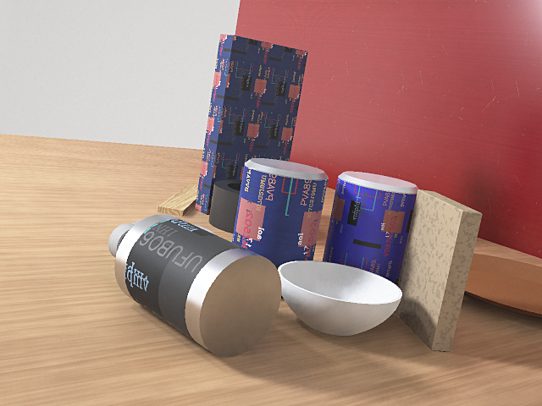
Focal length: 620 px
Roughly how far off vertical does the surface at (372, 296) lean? roughly 33 degrees
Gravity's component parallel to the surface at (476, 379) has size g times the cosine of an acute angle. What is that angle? roughly 90 degrees
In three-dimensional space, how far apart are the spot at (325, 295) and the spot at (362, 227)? roughly 0.07 m
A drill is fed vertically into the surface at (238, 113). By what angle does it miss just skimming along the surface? roughly 0 degrees
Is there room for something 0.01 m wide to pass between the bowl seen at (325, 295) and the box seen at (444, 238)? yep
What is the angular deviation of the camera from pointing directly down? roughly 80 degrees
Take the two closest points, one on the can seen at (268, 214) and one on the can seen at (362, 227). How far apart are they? roughly 0.01 m
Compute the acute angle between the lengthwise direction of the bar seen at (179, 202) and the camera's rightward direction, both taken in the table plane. roughly 86 degrees
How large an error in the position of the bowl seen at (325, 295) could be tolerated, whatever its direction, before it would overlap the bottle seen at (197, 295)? roughly 0.03 m
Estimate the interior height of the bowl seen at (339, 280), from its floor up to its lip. roughly 0.03 m
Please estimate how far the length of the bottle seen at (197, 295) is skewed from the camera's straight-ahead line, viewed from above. roughly 45 degrees
